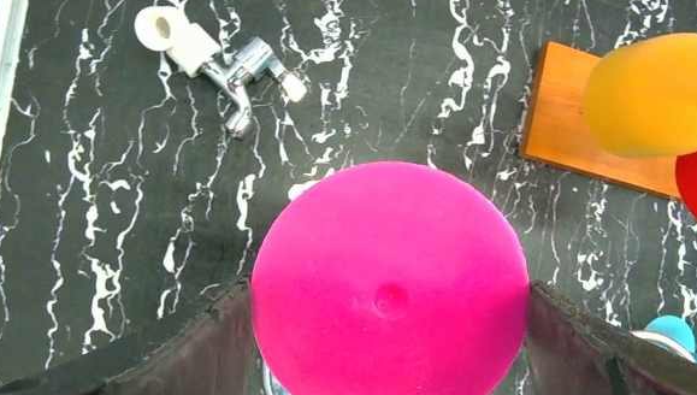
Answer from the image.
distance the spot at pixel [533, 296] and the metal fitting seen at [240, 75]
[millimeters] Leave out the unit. 397
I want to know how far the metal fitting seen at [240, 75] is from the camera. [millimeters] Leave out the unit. 477
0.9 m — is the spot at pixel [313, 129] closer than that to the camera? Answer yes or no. yes
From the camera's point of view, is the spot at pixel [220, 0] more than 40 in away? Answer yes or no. no
